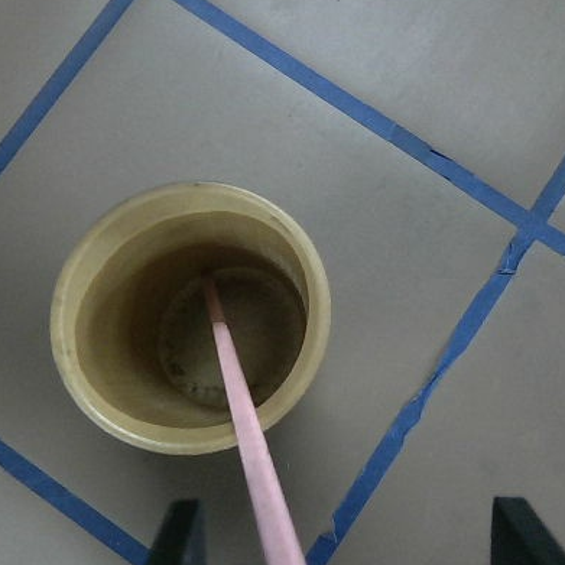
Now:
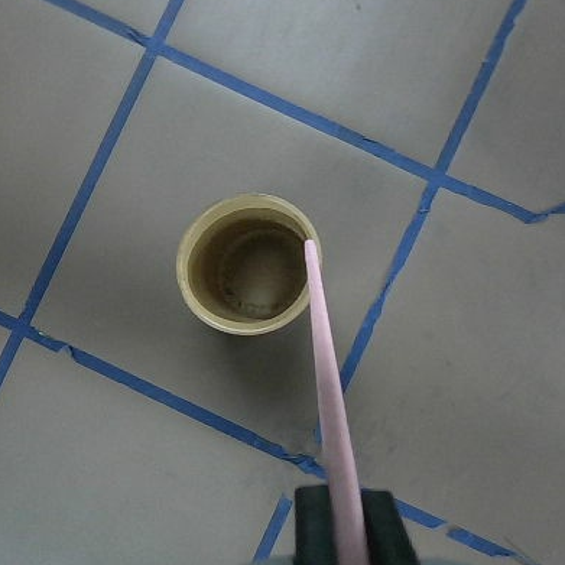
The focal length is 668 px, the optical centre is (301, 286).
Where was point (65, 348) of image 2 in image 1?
out of view
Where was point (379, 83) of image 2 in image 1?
[464, 74]
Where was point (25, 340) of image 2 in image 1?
out of view
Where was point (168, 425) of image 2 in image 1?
[51, 544]
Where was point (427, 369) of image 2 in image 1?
[479, 520]
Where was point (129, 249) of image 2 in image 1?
[47, 255]
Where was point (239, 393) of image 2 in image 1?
hidden
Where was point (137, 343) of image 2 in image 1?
[30, 402]
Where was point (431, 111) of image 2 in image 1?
[535, 127]
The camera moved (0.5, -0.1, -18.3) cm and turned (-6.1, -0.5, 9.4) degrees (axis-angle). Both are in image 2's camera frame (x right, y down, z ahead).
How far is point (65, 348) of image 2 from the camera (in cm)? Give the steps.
Same point in image 1: out of view, so can't triangulate
Depth by eye ≈ 51.0 cm
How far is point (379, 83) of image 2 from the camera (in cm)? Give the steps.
Same point in image 1: (464, 74)
Lens distortion: small
With the camera's turn undone = (464, 74) rotated by (6.1, 0.5, -9.4) degrees = (433, -33)
Parallax in y = -33 - 83 = -116 px
Pixels from centre = -33 - 286 = -319 px
Depth = (focal length × move down - pixels from centre × move ahead) / parallax = (668 × (-0.1) - (-319) × (-18.3)) / (-116) = (-66.8 - 5837.7) / (-116) = -5904.5 / (-116) = 50.9 cm
